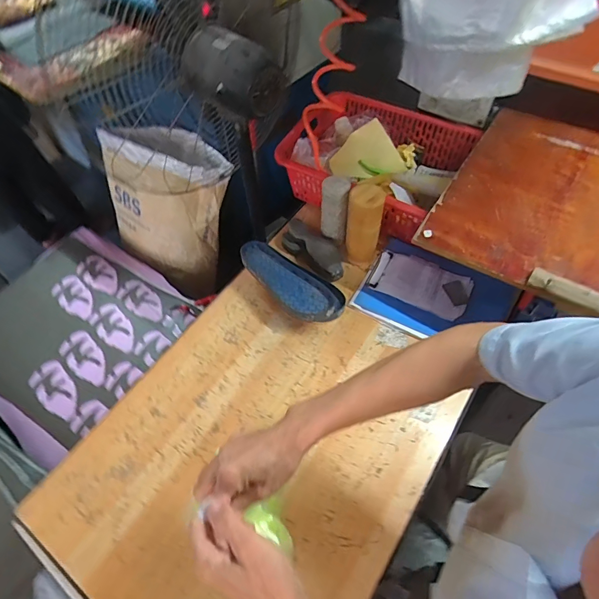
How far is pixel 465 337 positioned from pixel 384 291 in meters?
0.500

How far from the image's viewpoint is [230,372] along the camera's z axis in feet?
2.897

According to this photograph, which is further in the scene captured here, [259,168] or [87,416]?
[259,168]

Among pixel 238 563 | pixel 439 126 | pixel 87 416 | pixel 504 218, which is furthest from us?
pixel 87 416

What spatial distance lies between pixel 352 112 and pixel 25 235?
6.032ft

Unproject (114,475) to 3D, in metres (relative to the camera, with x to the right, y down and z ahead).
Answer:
(-0.360, 0.343, 0.780)

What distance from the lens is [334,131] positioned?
1.167m

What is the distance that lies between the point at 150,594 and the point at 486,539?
566 mm

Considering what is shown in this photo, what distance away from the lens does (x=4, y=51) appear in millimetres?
1298

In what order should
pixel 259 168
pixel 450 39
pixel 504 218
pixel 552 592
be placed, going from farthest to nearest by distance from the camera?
pixel 259 168, pixel 504 218, pixel 450 39, pixel 552 592

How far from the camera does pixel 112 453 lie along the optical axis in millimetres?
802

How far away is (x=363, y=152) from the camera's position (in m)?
1.096

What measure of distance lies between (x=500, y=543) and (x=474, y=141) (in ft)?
3.303

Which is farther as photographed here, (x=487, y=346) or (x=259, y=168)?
(x=259, y=168)

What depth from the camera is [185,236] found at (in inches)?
61.57

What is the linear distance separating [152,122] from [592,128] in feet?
4.318

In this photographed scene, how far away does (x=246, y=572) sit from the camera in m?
0.350

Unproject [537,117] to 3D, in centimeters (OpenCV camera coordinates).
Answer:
(54.4, -41.7, 91.6)

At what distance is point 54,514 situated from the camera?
745 millimetres

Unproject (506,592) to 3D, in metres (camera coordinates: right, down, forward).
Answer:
(0.182, 0.257, 0.352)

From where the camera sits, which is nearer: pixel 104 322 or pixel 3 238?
pixel 104 322

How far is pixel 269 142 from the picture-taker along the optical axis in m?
1.718

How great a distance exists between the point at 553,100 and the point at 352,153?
0.466 meters
